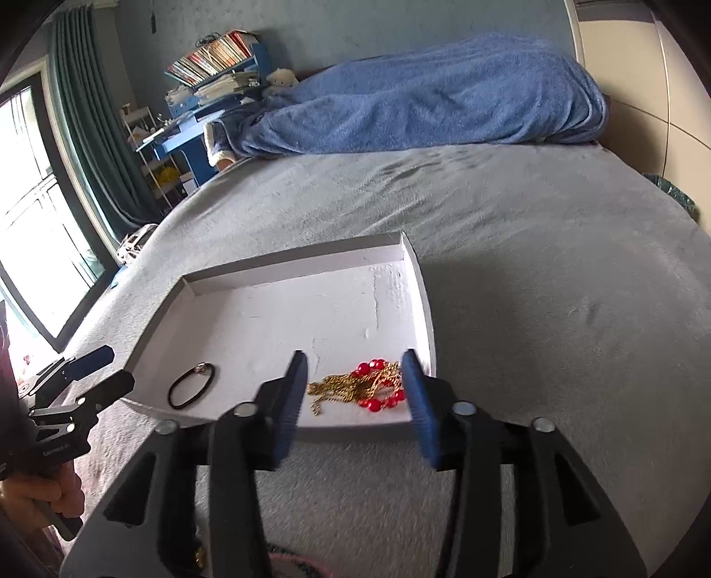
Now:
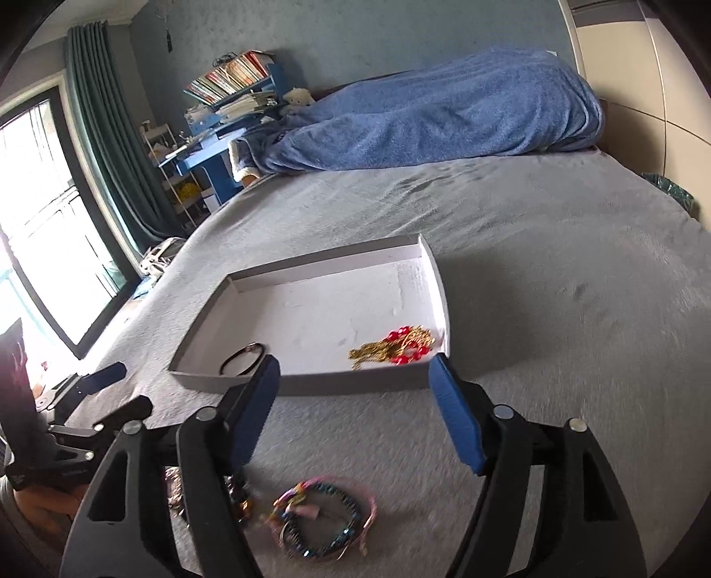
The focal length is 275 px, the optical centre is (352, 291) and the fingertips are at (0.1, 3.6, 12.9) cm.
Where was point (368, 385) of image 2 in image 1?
[330, 432]
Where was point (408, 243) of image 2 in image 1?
[388, 243]
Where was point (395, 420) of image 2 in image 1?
[362, 480]
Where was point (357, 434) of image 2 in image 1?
[316, 492]
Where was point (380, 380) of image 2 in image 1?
[345, 427]
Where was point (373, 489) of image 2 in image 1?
[334, 559]
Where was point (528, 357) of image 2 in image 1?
[533, 401]
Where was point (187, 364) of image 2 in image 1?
[137, 381]
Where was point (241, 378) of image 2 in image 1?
[186, 408]
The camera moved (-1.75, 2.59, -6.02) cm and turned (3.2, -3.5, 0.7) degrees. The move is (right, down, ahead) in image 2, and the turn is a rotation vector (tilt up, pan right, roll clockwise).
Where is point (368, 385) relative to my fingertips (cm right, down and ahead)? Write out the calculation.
Match in image 1: (330, 432)
Lens distortion: too large to triangulate
Depth ≈ 21.0 cm
Right of the camera ≈ 1.3 cm
Down from the camera ≈ 7.5 cm
Offset = (right, down, depth) - fingertips = (1.3, 7.5, 21.0) - (0.1, 3.6, 12.9) = (1.2, 3.9, 8.1) cm
Would closing now pinch that exact spot? no
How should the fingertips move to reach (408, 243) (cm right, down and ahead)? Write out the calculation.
Match in image 1: (388, 243)
Lens distortion: small
With the camera's turn undone = (388, 243) rotated by (-3.2, 3.5, -0.7) degrees = (404, 258)
Shift in y = 258 - 243 = 15 px
Pixels from centre = 258 - 291 = -33 px
Depth = (focal length * move down - pixels from centre * move ahead) / shift = (275 * 2.59 - (-33) * (-6.02)) / 15 = (712.25 - 198.66) / 15 = 513.59 / 15 = 34.2 cm
Right of the camera ≈ 7.2 cm
Down from the camera ≈ -6.1 cm
Offset = (right, down, depth) - fingertips = (7.2, -6.1, 34.2) - (0.1, 3.6, 12.9) = (7.1, -9.7, 21.3) cm
Would closing now pinch that exact spot? no
